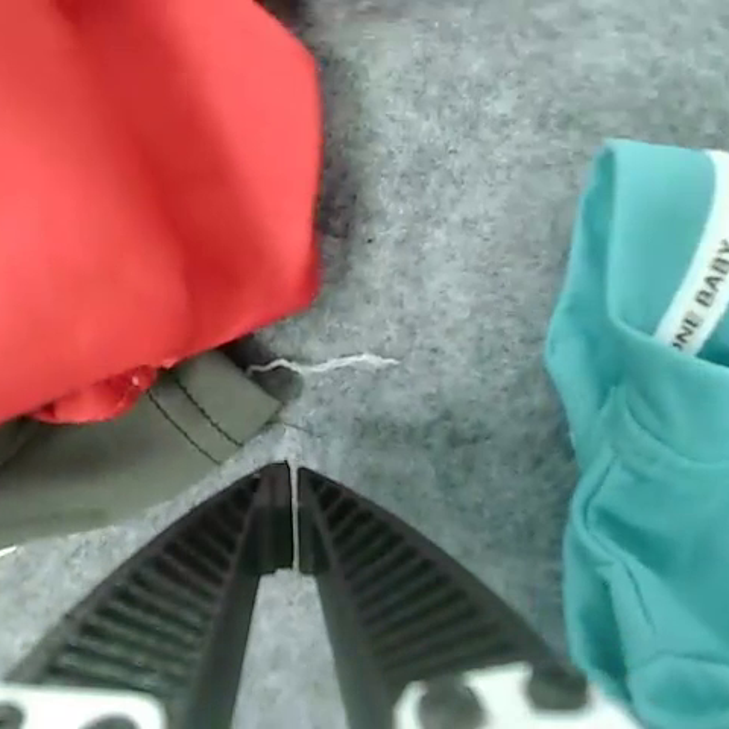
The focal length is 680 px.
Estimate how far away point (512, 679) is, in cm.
7.8
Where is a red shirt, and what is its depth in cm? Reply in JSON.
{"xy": [44, 198], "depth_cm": 9.3}
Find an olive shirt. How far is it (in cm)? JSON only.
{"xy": [44, 473], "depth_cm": 14.6}
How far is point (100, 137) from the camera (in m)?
0.10
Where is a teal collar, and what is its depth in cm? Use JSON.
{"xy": [697, 272], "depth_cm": 12.7}
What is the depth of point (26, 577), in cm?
16.1
